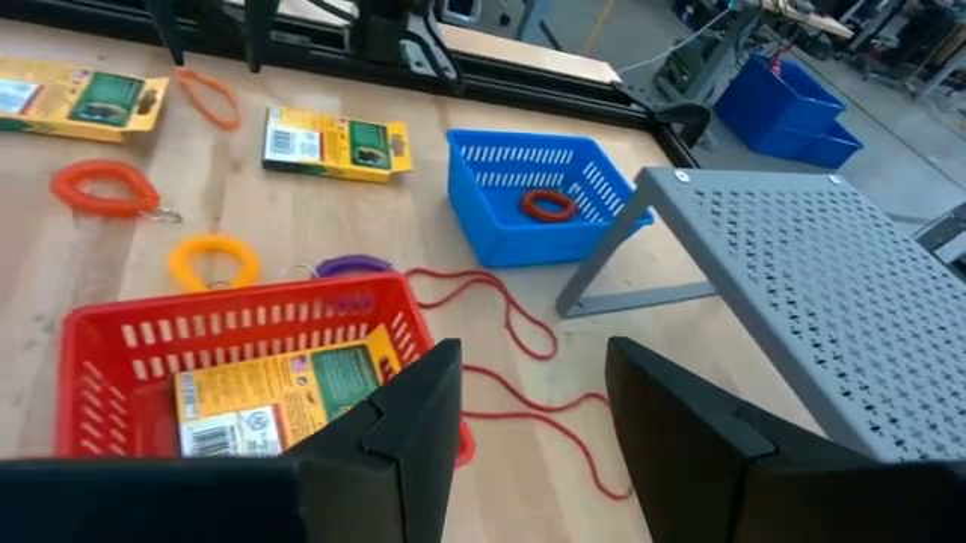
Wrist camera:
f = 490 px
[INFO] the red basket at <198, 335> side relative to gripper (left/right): Left
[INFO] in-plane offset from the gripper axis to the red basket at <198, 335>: Left: 6 in, down: 2 in
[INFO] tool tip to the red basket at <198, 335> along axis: 5 in
